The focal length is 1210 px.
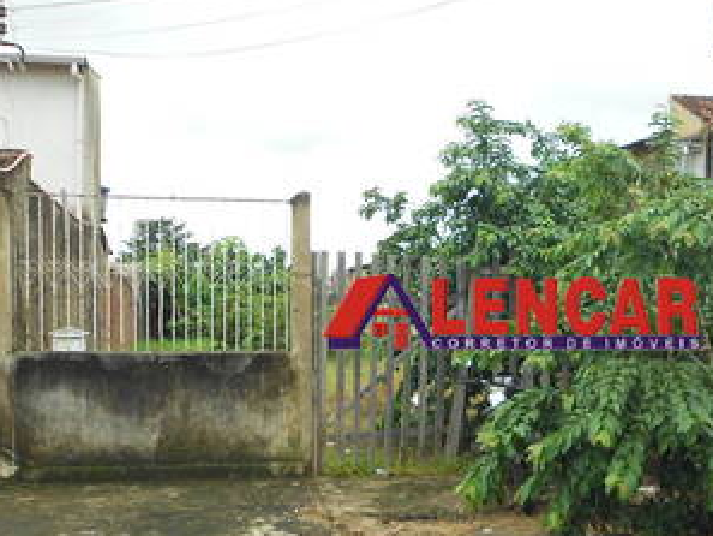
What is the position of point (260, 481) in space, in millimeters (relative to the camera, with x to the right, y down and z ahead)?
(-775, 1750, 10026)

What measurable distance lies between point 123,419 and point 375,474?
2.10 meters

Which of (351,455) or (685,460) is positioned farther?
(351,455)

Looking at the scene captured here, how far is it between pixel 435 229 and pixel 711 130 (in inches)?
799

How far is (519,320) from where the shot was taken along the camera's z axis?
9.71 metres

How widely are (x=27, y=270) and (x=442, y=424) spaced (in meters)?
3.61

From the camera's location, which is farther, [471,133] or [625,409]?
[471,133]

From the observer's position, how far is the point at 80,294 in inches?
408

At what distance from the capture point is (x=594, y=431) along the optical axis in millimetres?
6362

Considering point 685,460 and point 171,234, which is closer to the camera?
point 685,460

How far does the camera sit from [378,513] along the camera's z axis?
351 inches

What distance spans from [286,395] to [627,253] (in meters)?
4.11

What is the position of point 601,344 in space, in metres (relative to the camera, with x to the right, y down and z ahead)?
(1.50, 0.47, 7.30)

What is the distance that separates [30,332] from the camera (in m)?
10.2

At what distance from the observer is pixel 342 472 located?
10.3m

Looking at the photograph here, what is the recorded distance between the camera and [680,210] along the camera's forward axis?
6.61m

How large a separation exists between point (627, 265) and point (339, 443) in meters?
4.12

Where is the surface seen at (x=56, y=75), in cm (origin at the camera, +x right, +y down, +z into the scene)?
(-571, -368, 2442)

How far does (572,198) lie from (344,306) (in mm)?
2143

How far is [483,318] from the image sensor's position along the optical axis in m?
10.2

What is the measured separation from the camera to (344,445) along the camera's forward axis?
1029 centimetres
